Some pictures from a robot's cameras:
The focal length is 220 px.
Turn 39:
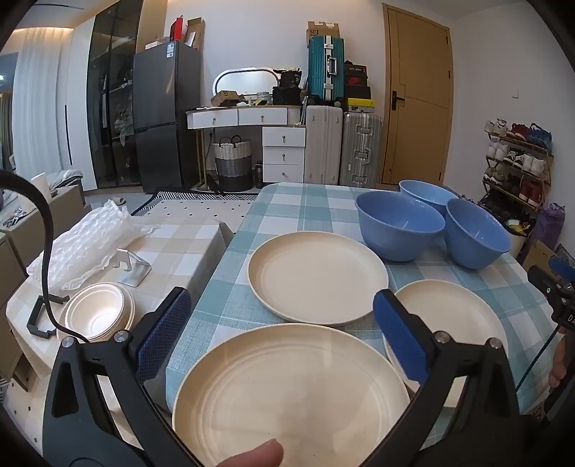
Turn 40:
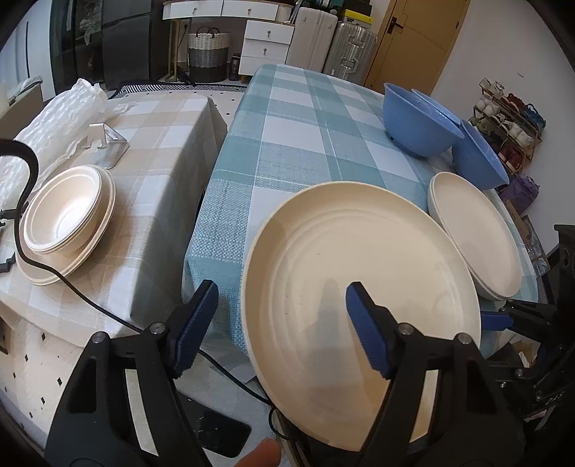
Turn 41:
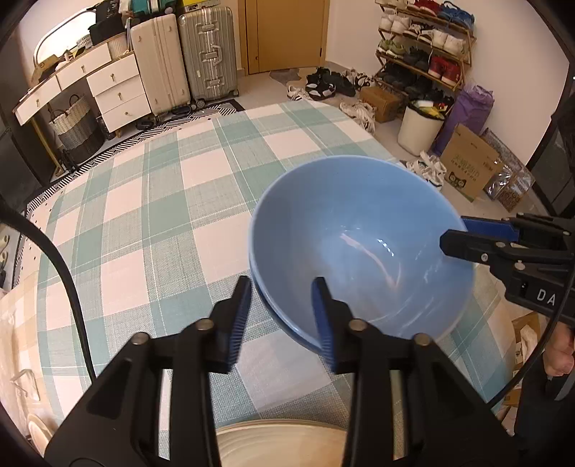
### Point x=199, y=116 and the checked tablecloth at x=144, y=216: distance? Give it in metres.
It comes to 1.57 m.

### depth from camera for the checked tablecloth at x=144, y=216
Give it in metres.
It's about 0.33 m away.

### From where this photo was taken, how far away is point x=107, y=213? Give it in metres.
Around 0.34 m.

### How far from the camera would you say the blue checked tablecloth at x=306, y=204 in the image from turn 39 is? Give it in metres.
The camera is 0.68 m from the blue checked tablecloth at x=306, y=204 in the image from turn 39.

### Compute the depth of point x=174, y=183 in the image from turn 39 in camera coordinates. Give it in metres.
Approximately 2.24 m.

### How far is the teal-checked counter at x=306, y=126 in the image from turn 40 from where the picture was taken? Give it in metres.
Its depth is about 0.34 m.

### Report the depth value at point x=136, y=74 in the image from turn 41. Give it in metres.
Approximately 1.12 m.

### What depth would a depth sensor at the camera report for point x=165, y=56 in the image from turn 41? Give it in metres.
Close to 1.14 m.

